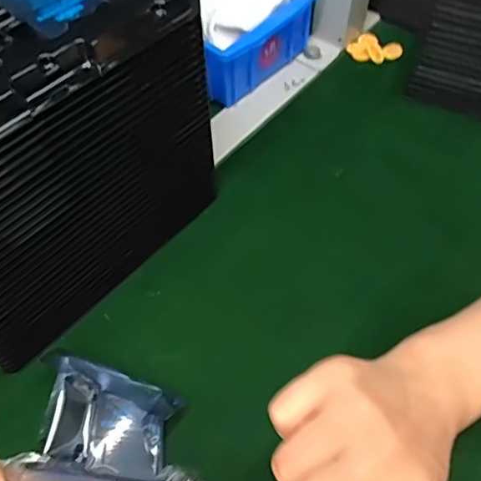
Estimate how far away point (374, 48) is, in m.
0.539
